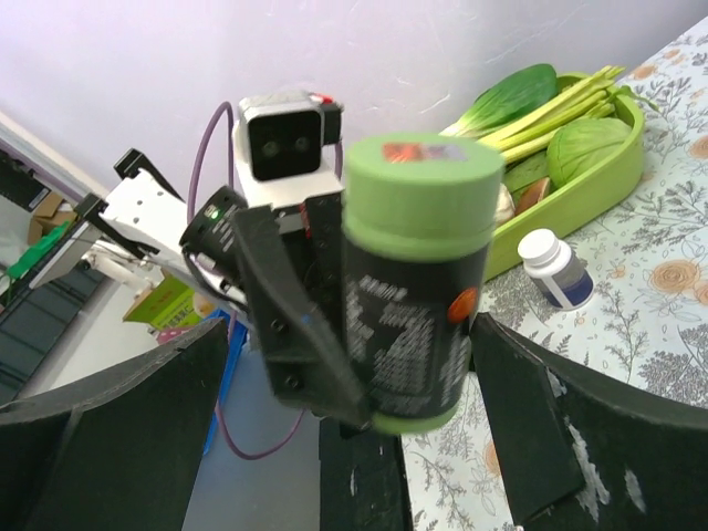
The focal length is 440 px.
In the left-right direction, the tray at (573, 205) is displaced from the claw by 9.8 inches right.
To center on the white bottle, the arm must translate right.
